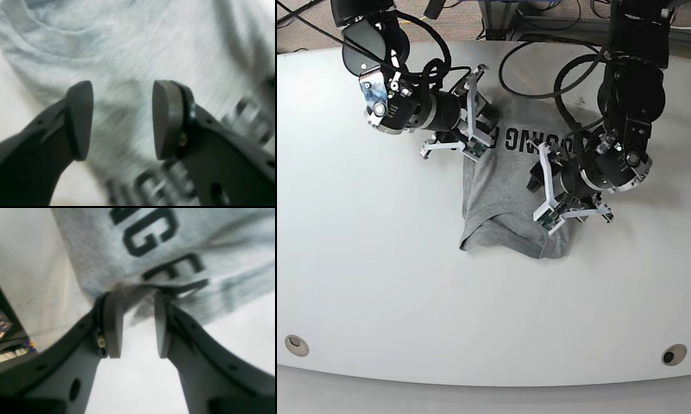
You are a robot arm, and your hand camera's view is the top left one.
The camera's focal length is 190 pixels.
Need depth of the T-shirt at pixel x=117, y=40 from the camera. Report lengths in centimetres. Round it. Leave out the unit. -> 18
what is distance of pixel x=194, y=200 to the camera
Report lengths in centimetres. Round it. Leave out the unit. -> 18
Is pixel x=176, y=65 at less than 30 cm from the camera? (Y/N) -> Y.
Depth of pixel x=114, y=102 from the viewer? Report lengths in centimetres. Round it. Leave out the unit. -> 18
